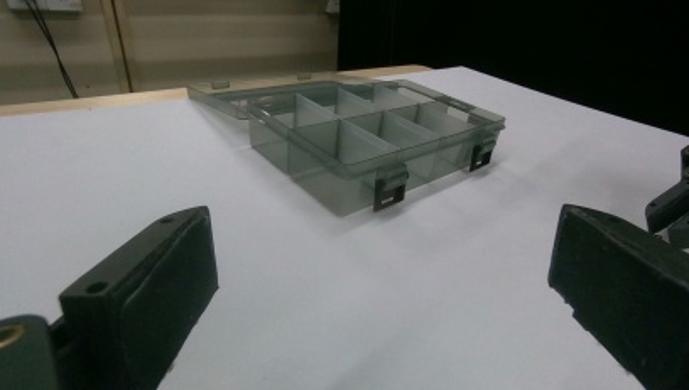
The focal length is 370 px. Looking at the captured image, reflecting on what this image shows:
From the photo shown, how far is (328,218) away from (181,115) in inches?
8.16

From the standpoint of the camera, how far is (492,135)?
1.057 ft

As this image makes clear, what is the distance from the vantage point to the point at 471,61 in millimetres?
1247

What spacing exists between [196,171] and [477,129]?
0.738 ft

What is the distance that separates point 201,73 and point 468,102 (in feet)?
4.39

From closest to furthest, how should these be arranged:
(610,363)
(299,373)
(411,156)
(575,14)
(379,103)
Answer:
(299,373)
(610,363)
(411,156)
(379,103)
(575,14)

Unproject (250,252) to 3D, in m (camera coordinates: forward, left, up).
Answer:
(0.211, 0.054, -0.033)

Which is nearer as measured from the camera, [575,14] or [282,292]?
[282,292]

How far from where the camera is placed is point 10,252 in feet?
0.63

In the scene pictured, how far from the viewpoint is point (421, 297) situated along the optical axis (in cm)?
19.7

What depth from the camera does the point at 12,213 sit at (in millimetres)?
217

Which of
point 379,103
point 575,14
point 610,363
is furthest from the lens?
point 575,14

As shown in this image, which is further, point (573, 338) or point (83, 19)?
point (83, 19)

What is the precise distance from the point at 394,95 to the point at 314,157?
0.16 m

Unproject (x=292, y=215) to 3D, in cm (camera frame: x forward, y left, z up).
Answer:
(24.5, 3.4, -1.4)

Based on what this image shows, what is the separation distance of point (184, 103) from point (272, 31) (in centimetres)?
144.4

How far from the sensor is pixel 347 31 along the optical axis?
153.4cm

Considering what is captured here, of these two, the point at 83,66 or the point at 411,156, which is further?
the point at 83,66

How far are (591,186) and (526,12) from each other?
0.94 meters

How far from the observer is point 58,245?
199mm

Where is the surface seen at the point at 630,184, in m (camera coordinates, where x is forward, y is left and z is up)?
(0.343, -0.271, 0.010)

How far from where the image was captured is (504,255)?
235 mm

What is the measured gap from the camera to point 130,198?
0.24 meters
